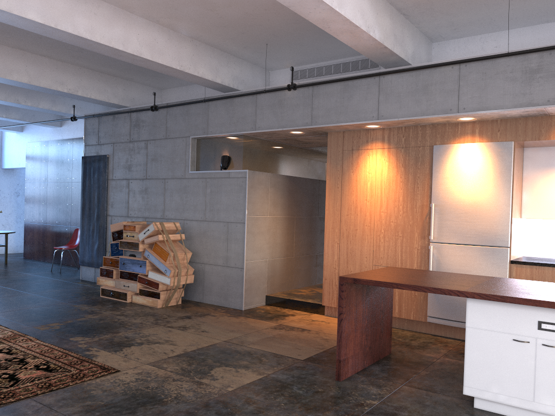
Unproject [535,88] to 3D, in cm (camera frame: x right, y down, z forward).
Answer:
(250, -138, 506)

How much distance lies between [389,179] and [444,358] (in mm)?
2471

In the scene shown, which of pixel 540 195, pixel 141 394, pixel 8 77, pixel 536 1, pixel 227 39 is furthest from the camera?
pixel 8 77

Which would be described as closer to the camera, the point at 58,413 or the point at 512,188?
the point at 58,413

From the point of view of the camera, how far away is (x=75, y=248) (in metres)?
11.7

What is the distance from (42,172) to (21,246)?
3.27 metres

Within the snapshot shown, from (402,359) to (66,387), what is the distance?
3.24 metres

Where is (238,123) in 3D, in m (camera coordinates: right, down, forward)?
(-0.92, -1.46, 7.41)

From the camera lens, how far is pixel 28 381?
412 cm

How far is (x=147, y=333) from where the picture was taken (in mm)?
5802

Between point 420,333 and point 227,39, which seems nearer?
point 420,333

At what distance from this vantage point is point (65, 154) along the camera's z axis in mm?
11992

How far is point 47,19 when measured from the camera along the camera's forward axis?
17.0 ft

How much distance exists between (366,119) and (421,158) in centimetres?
89

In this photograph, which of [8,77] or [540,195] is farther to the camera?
[8,77]

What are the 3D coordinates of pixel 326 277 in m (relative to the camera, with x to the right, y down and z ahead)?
(0.42, 0.86, 7.06)

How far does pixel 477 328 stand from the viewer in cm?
382

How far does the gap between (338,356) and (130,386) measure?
72.3 inches

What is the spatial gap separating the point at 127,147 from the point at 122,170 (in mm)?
447

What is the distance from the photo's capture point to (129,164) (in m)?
8.92

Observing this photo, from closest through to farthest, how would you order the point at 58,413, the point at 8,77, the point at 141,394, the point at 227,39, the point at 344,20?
the point at 58,413 < the point at 141,394 < the point at 344,20 < the point at 227,39 < the point at 8,77

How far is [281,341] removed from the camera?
5.66m

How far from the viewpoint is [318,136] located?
750cm
